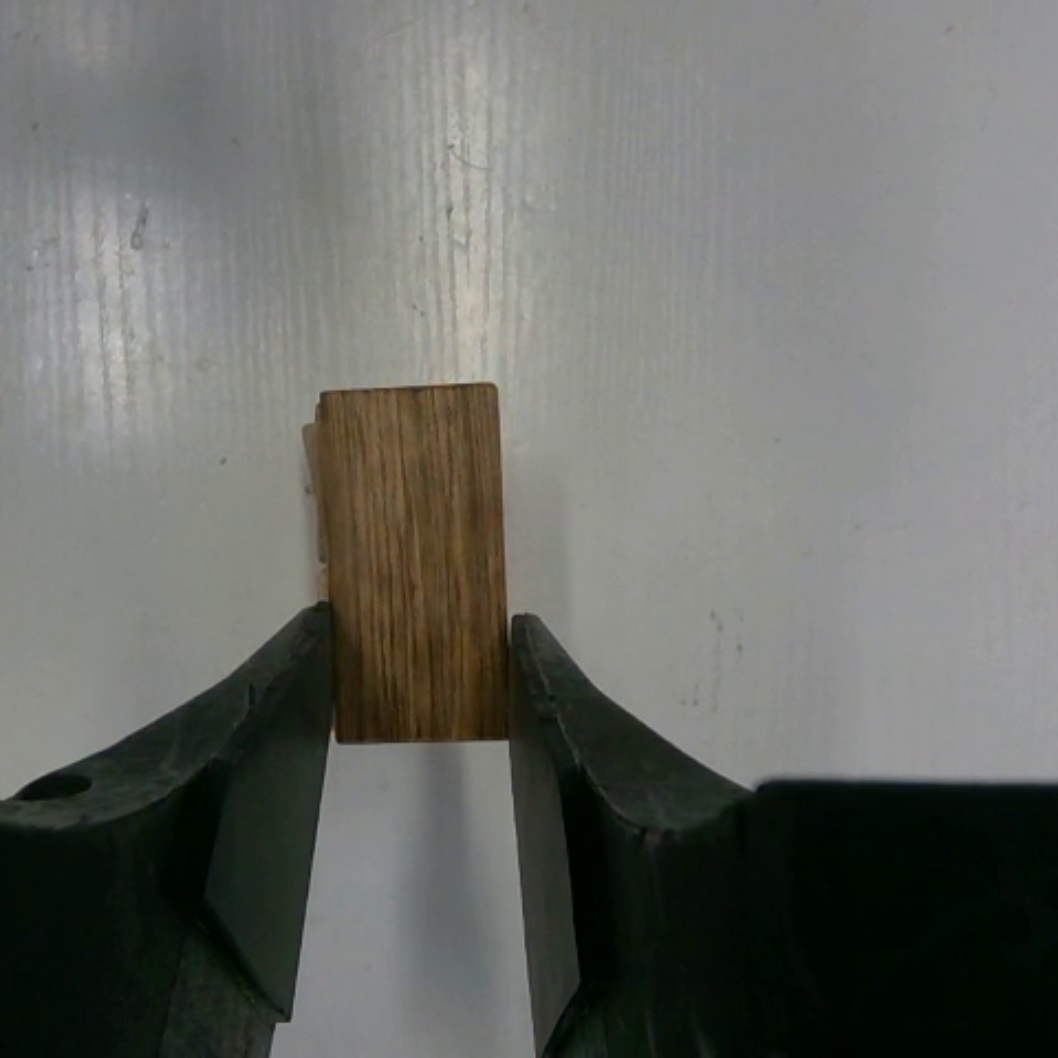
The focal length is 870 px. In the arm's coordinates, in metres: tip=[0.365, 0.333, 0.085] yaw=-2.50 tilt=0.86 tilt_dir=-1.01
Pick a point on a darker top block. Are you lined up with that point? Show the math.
Darker top block: at (415, 552)
Going straight down, the gripper lands at: (421, 632)
Error right in the image ~ -0.001 m
Error up in the image ~ 0.013 m
Image right, in the arm's axes = (cos(yaw), sin(yaw)) = (cos(-2.50), sin(-2.50)) = (-0.801, -0.598)
Image up, in the arm's axes = (-sin(yaw), cos(yaw)) = (0.598, -0.801)
Move = error right * image right + error up * image up = -0.001 * (-0.801, -0.598) + 0.013 * (0.598, -0.801) = (0.009, -0.010) m
Target = tip + move = (0.365, 0.333) + (0.009, -0.010) = (0.374, 0.323) m
Length of the move = sqrt(0.009**2 + (-0.010)**2) = 0.013 m
Lined up (within 0.02 m)? 0.013 < 0.02, so yes
